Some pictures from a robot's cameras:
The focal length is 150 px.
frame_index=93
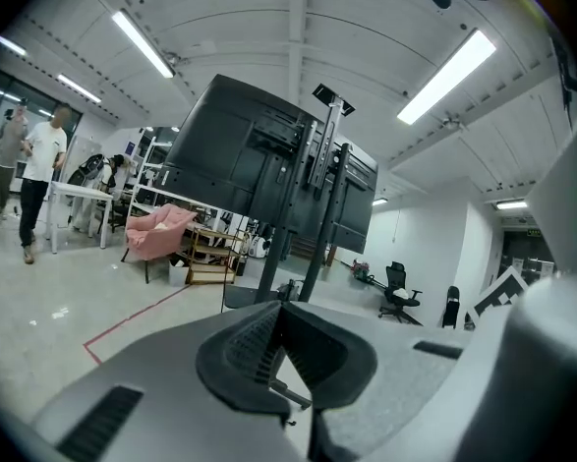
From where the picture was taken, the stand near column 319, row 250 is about 0.66m away.
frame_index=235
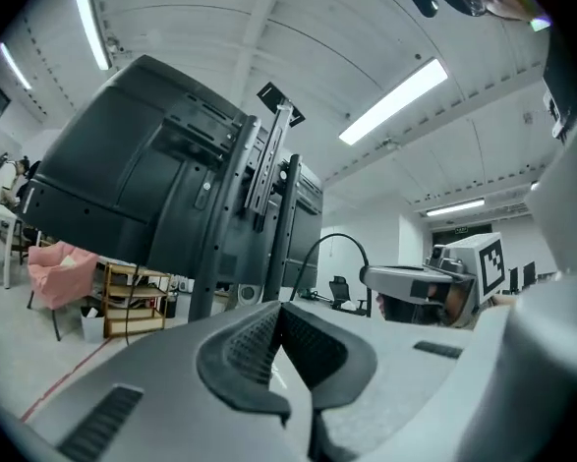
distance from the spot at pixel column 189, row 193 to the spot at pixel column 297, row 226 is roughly 0.48m
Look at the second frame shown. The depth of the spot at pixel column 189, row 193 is 0.34m.
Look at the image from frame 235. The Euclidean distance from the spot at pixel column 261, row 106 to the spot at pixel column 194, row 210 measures 1.99m.
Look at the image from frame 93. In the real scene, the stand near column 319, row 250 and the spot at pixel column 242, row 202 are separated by 0.40m, point to point.
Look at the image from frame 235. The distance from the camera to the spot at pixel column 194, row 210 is 0.35m.
